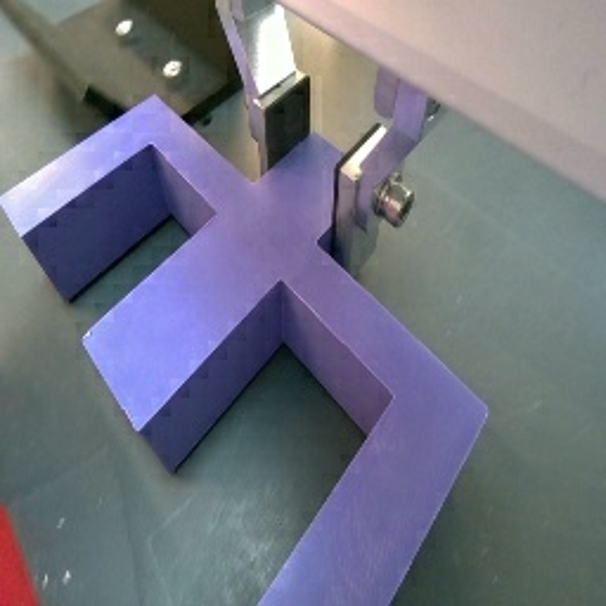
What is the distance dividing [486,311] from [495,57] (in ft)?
0.345

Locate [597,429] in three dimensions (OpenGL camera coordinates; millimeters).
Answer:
(106, -34, -128)

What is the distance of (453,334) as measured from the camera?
145mm

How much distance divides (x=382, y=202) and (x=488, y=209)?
0.083m

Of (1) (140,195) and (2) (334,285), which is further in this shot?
(1) (140,195)

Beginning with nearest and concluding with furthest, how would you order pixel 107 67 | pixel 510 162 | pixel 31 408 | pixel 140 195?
pixel 31 408 → pixel 140 195 → pixel 510 162 → pixel 107 67

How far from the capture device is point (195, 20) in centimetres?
21.0

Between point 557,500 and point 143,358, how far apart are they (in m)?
0.135

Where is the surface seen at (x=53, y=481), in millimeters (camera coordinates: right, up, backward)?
(-80, -44, -120)

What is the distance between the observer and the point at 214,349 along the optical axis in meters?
0.112

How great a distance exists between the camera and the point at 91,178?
145 millimetres

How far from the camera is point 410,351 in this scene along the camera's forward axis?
0.362ft

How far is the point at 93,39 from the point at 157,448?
8.33 inches

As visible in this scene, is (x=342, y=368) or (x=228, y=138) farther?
(x=228, y=138)

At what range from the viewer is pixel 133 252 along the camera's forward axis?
17.1 cm

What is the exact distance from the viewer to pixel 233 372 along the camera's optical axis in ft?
0.420

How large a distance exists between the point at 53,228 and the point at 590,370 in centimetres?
20.9

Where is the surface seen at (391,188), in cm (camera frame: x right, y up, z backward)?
(3.2, 2.8, -12.2)

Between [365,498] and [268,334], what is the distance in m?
0.058

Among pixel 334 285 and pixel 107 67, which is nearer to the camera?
pixel 334 285

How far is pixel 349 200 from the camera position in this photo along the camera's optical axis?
121 mm

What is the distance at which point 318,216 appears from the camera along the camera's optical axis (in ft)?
0.445

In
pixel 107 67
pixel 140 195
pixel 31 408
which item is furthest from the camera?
pixel 107 67
